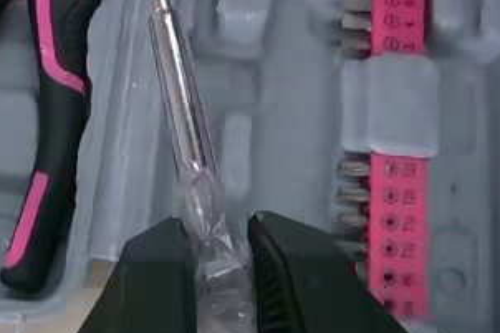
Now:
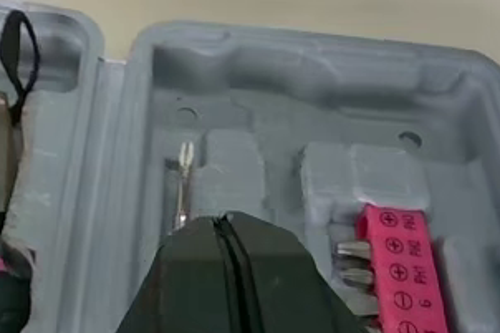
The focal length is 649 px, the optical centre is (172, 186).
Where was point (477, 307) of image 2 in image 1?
[452, 7]
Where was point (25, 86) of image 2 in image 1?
out of view
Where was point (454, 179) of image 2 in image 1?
out of view
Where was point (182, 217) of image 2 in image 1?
out of view
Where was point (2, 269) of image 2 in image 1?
out of view
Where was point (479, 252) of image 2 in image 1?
out of view
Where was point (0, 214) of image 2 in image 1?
out of view
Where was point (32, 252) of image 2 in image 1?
out of view
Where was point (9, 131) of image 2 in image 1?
out of view
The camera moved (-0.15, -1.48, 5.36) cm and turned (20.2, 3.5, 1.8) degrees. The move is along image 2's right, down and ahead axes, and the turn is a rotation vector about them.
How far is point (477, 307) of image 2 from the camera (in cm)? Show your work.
Match in image 1: (452, 7)
Lens distortion: small
Without the rotation = (452, 7) rotated by (-20.2, -3.5, -1.8) degrees = (395, 234)
Parallax in x = 395 − 477 = -82 px
Pixels from centre = 395 − 172 = 223 px
Depth = (focal length × move right − pixels from centre × move ahead) ÷ parallax = (649 × (-0.15) − 223 × 5.36) ÷ (-82) = (-97.35 − 1195.28) ÷ (-82) = -1292.63 ÷ (-82) = 15.8 cm
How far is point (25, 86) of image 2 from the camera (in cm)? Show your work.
Match in image 1: out of view, so can't triangulate
Depth ≈ 19.2 cm
